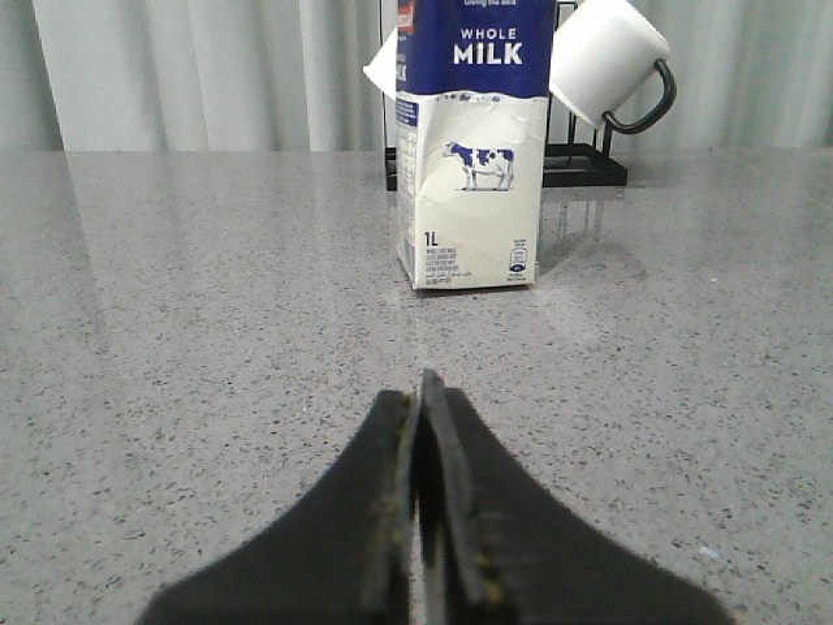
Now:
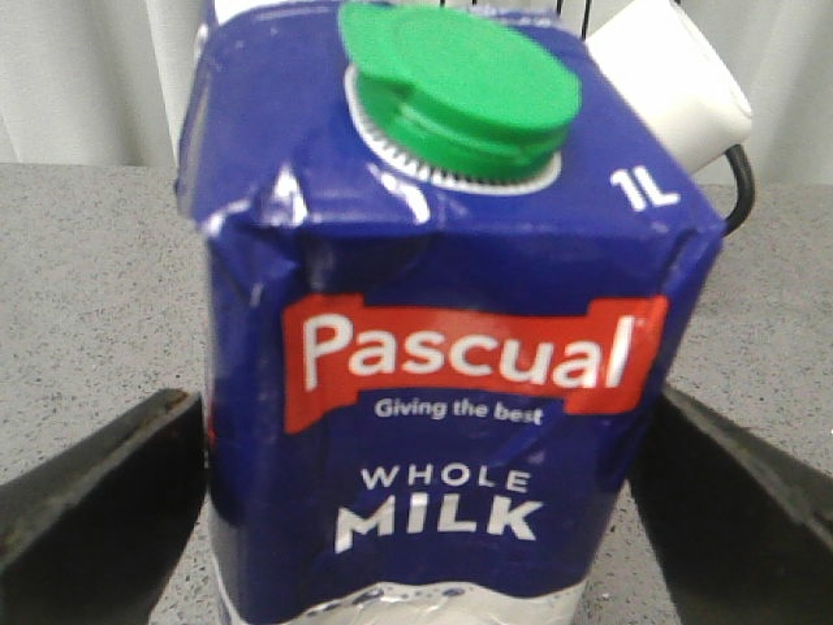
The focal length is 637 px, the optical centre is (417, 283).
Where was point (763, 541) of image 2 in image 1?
out of view
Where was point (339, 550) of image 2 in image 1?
[454, 61]
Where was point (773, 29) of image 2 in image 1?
[705, 37]
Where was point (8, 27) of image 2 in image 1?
[213, 63]
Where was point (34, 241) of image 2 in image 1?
[232, 176]
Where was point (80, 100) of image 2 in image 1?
[250, 111]
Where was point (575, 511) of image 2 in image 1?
[533, 46]
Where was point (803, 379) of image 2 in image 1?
[724, 204]
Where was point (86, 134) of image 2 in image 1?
[252, 134]
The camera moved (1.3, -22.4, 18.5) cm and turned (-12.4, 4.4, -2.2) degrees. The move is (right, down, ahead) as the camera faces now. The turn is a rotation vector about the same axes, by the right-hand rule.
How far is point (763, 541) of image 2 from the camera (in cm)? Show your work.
Match in image 1: out of view, so can't triangulate
Depth by eye ≈ 7.2 cm
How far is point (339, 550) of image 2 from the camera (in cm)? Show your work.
Match in image 1: (454, 61)
Lens distortion: small
With the camera's turn undone = (454, 61) rotated by (12.4, -4.4, 2.2) degrees = (418, -108)
Shift in y = -108 - 550 = -658 px
Pixels from centre = -108 - 283 = -391 px
Depth = (focal length × move down - pixels from centre × move ahead) / shift = (637 × (-22.4) - (-391) × 18.5) / (-658) = (-14268.8 - (-7233.5)) / (-658) = -7035.3 / (-658) = 10.7 cm
